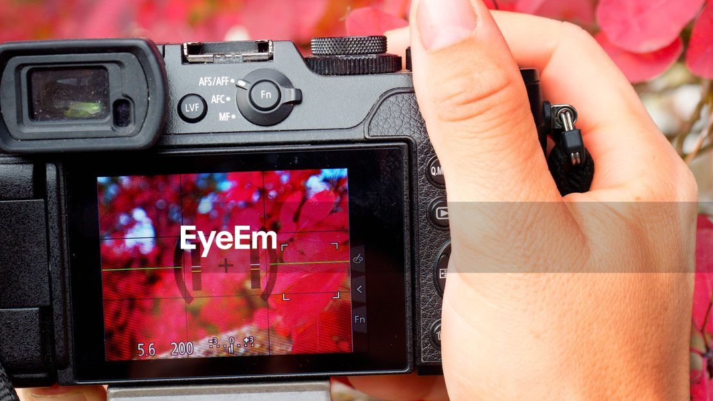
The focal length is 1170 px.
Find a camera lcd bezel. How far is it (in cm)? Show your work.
Pixel: (257, 366)
Edges: (71, 279), (408, 248)
Size in pixels = √((408 − 71)² + (279 − 248)²) = 338 px
Real size ≈ 8.0 cm
Distance from the camera = focal length × real size ÷ size in pixels = 1170 × 8.0 ÷ 338 = 27.7 cm
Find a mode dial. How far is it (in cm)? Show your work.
Pixel: (352, 56)
Edges: (306, 57), (401, 58)
Size in pixels = √((401 − 306)² + (58 − 57)²) = 95 px
Real size ≈ 2.2 cm
Distance from the camera = focal length × real size ÷ size in pixels = 1170 × 2.2 ÷ 95 = 27.1 cm
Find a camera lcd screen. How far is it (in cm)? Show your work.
Pixel: (239, 263)
Edges: (71, 270), (408, 252)
Size in pixels = √((408 − 71)² + (270 − 252)²) = 337 px
Real size ≈ 8.0 cm
Distance from the camera = focal length × real size ÷ size in pixels = 1170 × 8.0 ÷ 337 = 27.8 cm
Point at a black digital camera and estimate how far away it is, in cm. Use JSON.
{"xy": [213, 212], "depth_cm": 27.5}
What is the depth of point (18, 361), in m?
0.280
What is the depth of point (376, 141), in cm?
27.6
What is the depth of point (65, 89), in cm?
27.2
